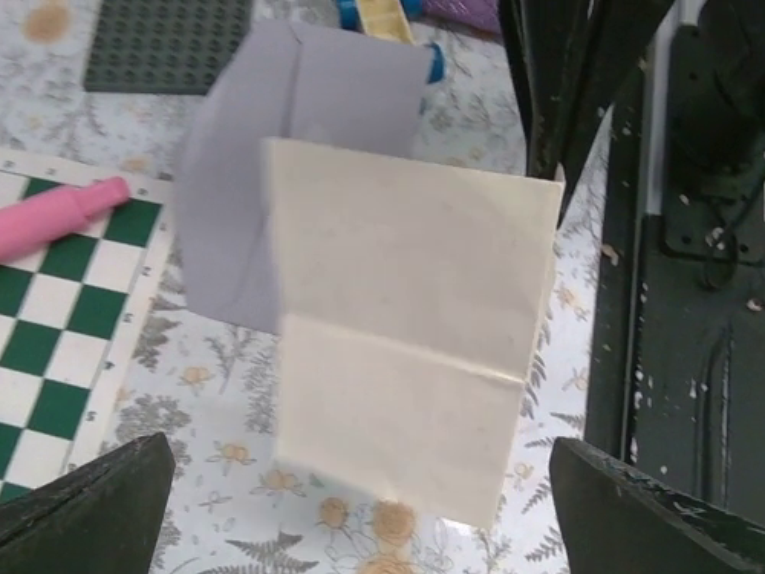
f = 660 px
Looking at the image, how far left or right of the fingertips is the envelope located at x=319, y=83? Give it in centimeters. 3.0cm left, approximately.
